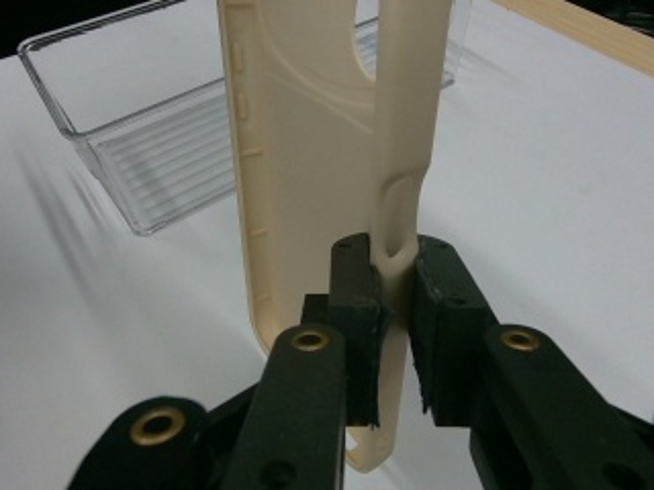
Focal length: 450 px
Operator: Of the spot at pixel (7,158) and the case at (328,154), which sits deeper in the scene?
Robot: The spot at pixel (7,158).
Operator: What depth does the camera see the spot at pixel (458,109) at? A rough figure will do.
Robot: 311 mm.
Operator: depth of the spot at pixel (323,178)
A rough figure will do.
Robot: 95 mm.
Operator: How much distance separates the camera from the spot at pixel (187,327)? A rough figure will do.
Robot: 220 mm.
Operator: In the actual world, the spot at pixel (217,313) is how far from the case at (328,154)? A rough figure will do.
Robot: 153 mm.
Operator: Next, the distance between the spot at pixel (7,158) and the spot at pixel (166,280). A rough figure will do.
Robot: 159 mm.
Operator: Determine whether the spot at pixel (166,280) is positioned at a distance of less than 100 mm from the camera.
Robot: No.
